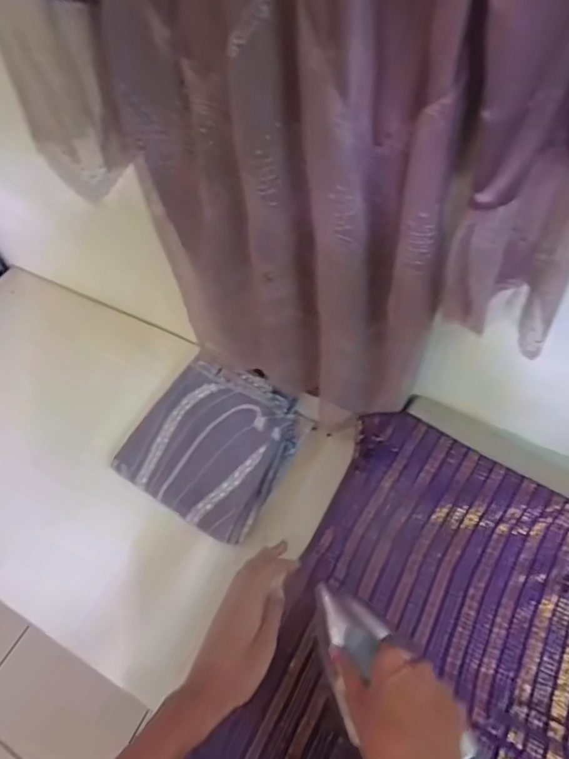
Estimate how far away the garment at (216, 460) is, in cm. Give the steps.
Endpoints: (258, 373), (167, 508)
True size ≈ 25.8 cm
Size in pixels = sqrt((258 - 167)^2 + (508 - 373)^2) = 163 px
Focal length ≈ 500 px
Distance from the camera = focal length * true size / size in pixels = 500 * 25.8 / 163 = 79.1 cm
